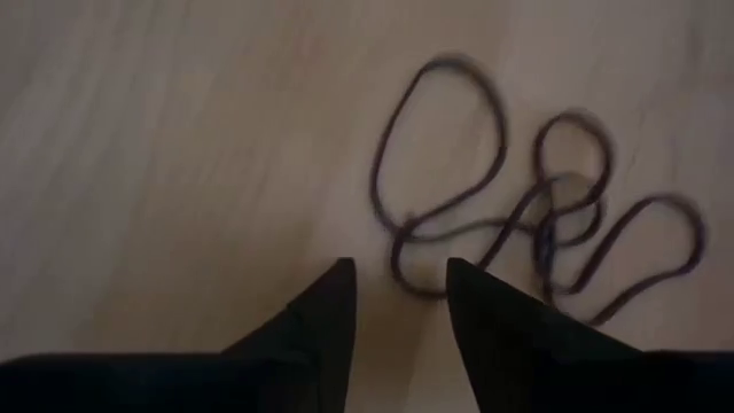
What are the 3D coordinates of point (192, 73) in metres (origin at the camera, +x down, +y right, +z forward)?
(-0.039, -0.051, 0.107)

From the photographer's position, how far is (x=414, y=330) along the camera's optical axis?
11.2 cm

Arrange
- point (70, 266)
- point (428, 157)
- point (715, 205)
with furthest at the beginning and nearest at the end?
point (715, 205) → point (428, 157) → point (70, 266)

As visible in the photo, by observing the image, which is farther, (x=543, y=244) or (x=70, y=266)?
(x=543, y=244)

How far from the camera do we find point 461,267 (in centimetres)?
9.8

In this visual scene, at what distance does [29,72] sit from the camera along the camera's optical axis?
0.097 metres

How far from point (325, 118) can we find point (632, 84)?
12.4cm

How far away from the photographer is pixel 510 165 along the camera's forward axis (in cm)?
12.8

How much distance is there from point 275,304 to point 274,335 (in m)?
0.043

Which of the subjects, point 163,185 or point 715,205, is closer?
point 163,185

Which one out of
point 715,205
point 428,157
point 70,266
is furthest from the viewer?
point 715,205

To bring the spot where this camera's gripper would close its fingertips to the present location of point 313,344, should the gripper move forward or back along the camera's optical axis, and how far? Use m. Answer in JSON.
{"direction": "back", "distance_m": 0.049}

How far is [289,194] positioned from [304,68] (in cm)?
4.0

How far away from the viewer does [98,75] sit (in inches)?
3.97

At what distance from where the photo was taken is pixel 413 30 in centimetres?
12.6

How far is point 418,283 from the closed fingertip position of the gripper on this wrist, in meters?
0.007

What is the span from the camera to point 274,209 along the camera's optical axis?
0.107m

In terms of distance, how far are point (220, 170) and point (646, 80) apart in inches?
6.48

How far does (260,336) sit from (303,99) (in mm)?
75

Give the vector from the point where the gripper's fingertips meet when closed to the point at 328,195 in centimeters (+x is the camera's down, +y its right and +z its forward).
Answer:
(-2.3, -2.2, 0.2)

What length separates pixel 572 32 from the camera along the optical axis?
14.2 cm

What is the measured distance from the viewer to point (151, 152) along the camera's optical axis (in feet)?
0.333

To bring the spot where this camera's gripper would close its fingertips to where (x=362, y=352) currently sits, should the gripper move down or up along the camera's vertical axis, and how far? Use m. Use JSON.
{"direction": "down", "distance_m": 0.022}

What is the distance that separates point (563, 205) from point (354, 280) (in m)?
0.082

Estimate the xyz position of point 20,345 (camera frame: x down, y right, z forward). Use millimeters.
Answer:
(33, -84, 89)

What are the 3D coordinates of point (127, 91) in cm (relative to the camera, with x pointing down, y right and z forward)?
(-3.3, -6.7, 10.2)

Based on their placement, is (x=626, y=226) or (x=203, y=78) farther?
(x=626, y=226)
